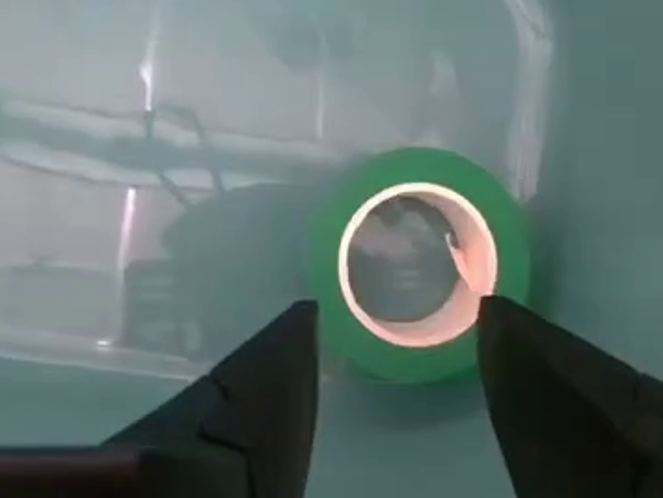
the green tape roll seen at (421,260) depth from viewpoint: 18.2 centimeters
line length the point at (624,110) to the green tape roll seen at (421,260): 7.1 centimeters
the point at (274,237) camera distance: 18.5 centimeters
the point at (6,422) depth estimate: 17.1 centimeters
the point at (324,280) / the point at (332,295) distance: 0.5 centimeters
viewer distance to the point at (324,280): 16.2 centimeters
